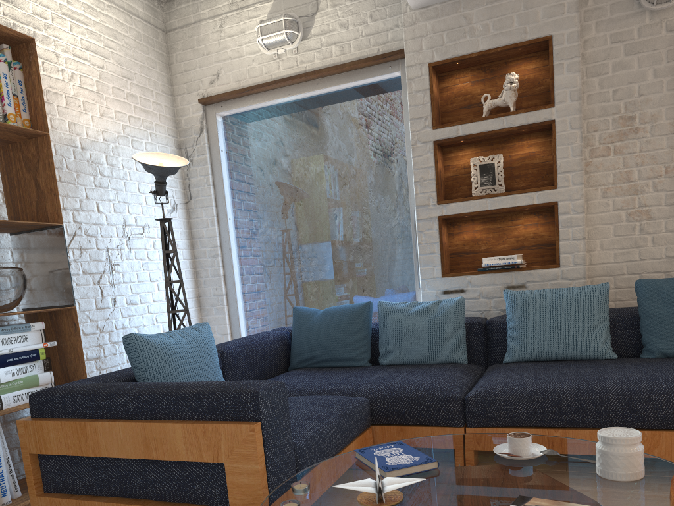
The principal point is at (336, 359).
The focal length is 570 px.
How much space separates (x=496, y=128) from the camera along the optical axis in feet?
10.8

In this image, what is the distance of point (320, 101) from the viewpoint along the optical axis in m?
3.94

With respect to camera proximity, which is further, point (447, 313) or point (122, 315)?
point (122, 315)

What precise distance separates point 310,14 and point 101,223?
193 cm

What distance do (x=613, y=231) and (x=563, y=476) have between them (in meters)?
2.37

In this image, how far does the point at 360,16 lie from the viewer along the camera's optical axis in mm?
3648

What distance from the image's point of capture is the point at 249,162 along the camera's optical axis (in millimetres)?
4219

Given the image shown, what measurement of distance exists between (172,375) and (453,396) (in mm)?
1221

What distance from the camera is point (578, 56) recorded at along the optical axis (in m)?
3.08

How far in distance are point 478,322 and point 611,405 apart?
1.06 meters

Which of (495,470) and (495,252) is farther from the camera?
(495,252)

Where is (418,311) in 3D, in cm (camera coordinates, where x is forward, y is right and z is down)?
(327, 46, -28)

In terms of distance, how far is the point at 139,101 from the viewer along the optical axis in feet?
12.8

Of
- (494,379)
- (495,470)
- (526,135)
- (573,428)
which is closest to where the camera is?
(495,470)

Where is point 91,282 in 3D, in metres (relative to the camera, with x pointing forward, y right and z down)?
(3.48, -1.49, -0.47)

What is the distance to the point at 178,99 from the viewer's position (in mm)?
4244

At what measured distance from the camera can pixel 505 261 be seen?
133 inches

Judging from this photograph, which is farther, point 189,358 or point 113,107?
point 113,107

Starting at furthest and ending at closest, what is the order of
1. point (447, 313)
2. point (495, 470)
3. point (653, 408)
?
1. point (447, 313)
2. point (653, 408)
3. point (495, 470)

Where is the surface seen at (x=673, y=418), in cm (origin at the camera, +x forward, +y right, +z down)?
(223, 131, 23)

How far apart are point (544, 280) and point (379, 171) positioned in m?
1.33

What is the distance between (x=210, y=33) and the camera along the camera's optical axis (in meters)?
4.06

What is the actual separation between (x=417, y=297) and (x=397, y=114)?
1196 mm
